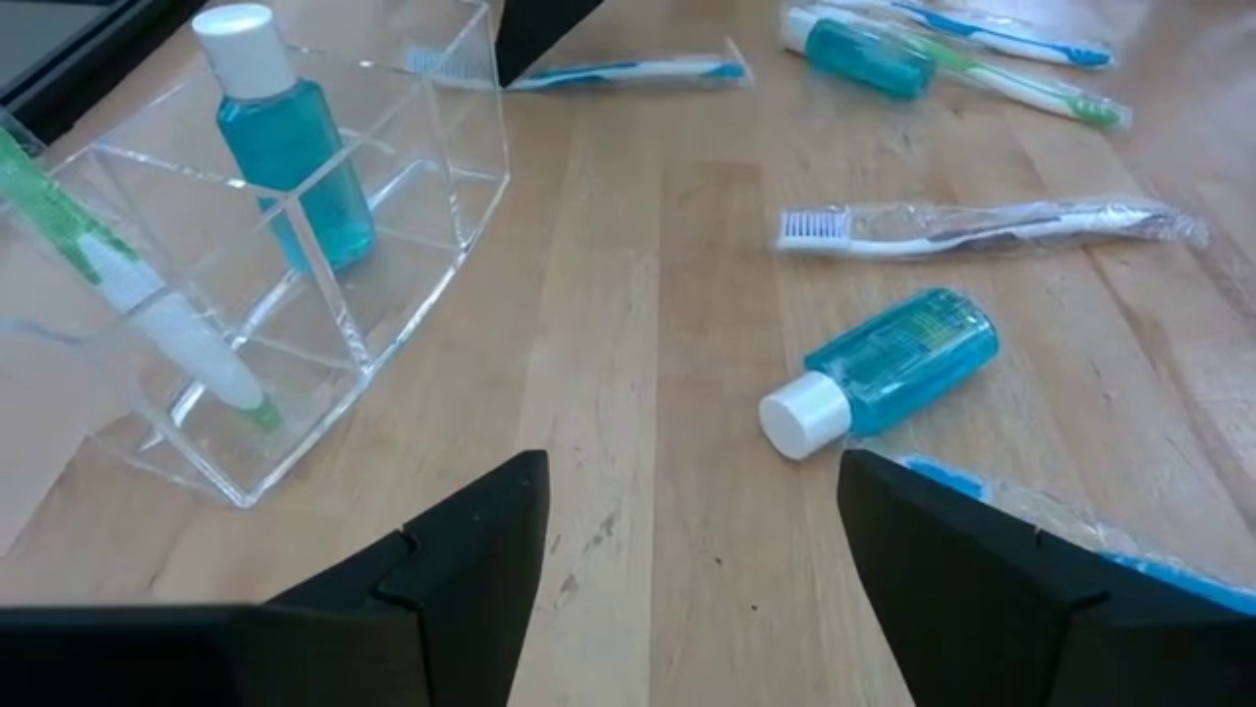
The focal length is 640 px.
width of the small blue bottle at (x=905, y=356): 3 centimeters.
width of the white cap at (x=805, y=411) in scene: 3 centimeters.
